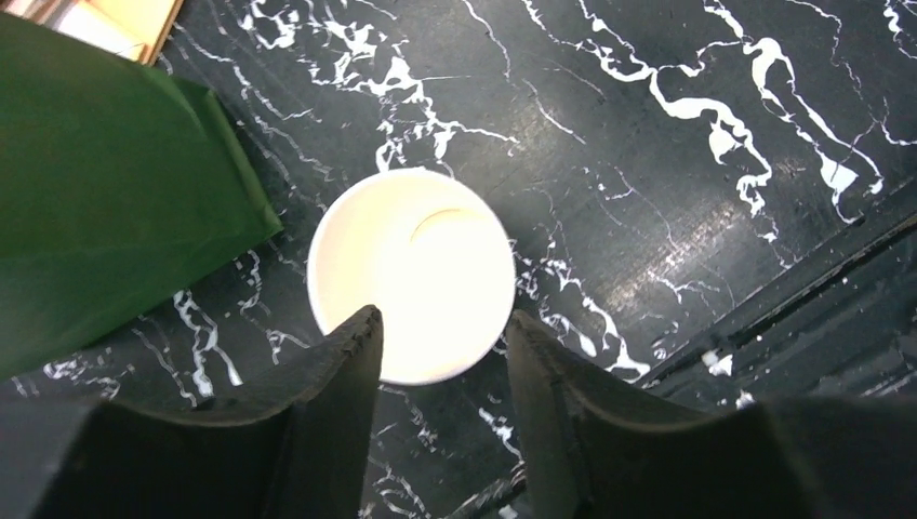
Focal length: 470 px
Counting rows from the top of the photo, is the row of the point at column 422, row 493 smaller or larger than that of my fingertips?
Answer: Larger
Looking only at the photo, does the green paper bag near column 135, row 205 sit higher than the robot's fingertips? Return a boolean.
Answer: True
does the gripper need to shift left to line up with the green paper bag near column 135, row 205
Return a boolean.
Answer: True
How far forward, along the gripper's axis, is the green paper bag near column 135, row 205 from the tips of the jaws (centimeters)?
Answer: 6.9
